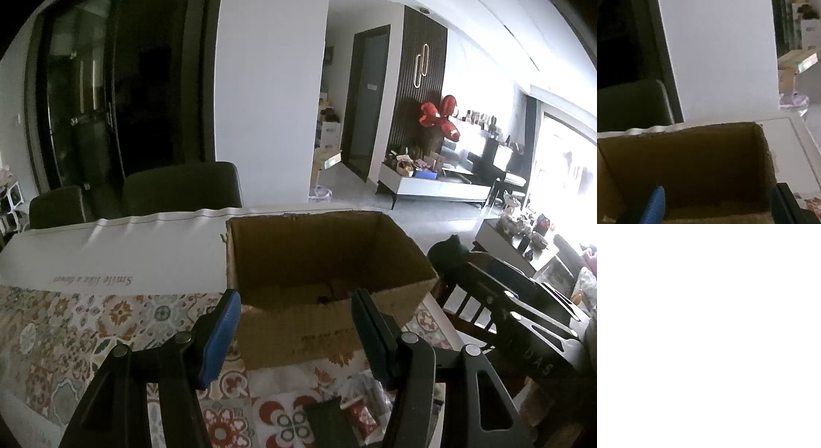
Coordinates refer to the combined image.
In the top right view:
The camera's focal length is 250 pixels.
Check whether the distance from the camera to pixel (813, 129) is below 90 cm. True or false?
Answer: False
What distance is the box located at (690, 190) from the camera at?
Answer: ~36.1 cm
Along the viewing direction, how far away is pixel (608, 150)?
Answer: ~33.4 cm
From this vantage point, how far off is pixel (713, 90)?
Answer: ~144.6 cm
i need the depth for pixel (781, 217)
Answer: ~9.4 cm
